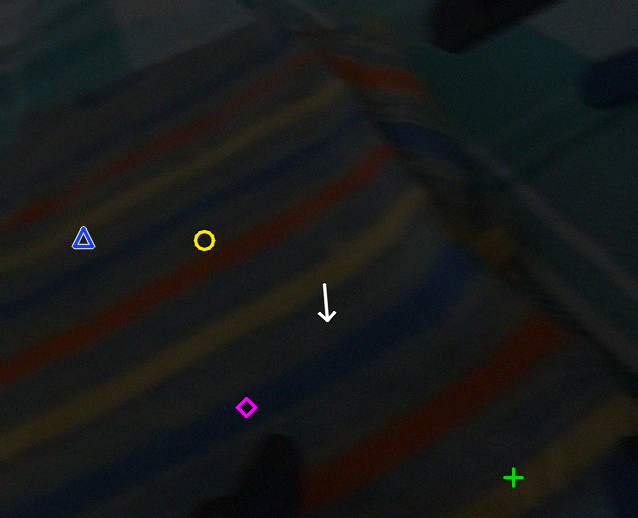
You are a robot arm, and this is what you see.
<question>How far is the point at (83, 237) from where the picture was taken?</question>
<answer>Approximately 20.7 centimetres</answer>
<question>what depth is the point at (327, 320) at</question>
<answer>Approximately 15.8 centimetres</answer>
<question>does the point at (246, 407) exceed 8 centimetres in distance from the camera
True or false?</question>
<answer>True</answer>
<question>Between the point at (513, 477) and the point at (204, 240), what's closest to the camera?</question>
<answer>The point at (513, 477)</answer>
